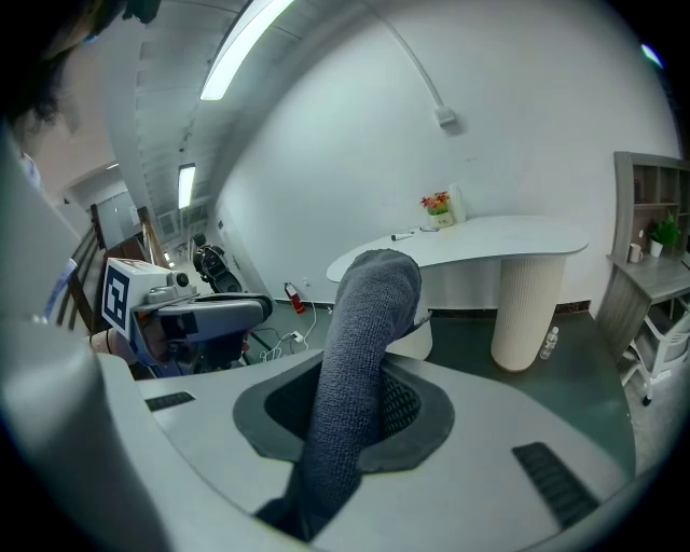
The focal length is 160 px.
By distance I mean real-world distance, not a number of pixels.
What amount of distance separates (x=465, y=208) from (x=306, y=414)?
1.081m

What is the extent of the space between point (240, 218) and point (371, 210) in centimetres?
214.9

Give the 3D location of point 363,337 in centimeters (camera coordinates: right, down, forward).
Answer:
(0.8, 3.2, 7.8)

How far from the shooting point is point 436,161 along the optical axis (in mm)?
734

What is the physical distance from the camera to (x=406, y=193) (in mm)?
918

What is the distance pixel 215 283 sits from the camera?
206.5 centimetres

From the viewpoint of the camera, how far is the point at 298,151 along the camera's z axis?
1.145 m

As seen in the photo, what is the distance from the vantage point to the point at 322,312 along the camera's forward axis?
2080 mm

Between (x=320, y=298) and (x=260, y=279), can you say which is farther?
(x=260, y=279)

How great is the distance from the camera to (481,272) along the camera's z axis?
0.888m

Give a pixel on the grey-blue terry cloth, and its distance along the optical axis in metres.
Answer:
(364, 314), 0.088 metres

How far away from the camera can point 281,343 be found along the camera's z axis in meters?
1.755

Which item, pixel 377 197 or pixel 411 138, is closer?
pixel 411 138

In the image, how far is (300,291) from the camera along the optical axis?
2.221 metres

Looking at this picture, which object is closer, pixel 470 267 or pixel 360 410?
pixel 360 410

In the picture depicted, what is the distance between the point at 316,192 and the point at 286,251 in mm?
923

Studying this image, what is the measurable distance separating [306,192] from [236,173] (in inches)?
53.65

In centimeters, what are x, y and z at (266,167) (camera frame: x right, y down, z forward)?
(-83.4, -109.7, 141.4)
